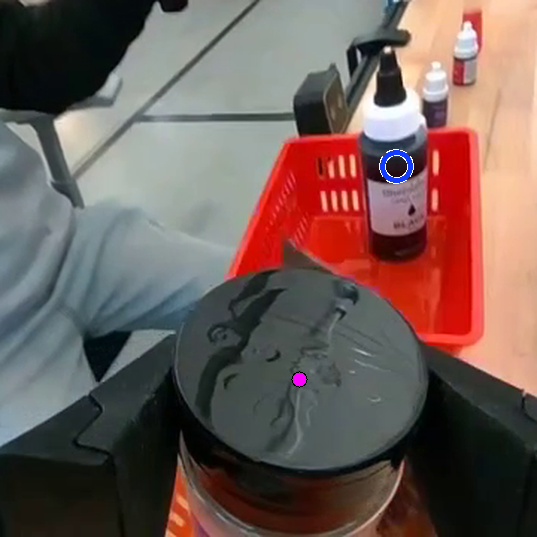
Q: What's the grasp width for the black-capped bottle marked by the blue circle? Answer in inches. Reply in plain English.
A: My estimate is 1.3 inches.
